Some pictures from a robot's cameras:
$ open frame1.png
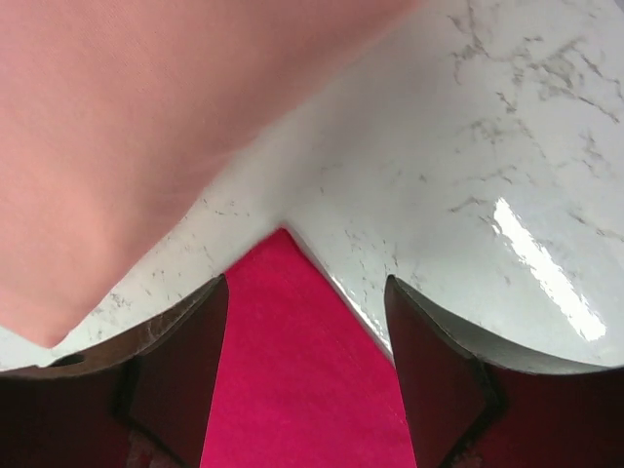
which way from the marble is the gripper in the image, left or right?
left
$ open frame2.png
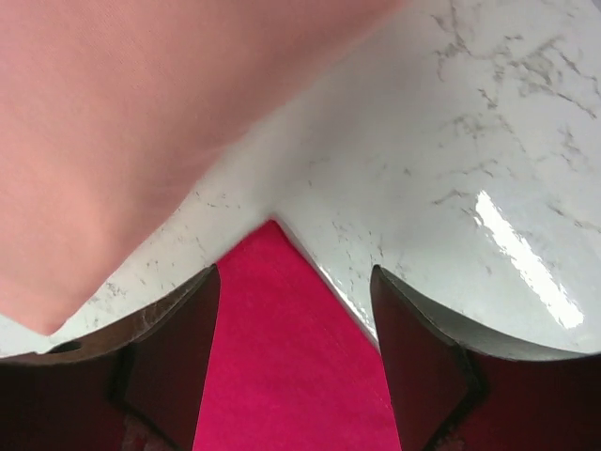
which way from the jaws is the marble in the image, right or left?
right
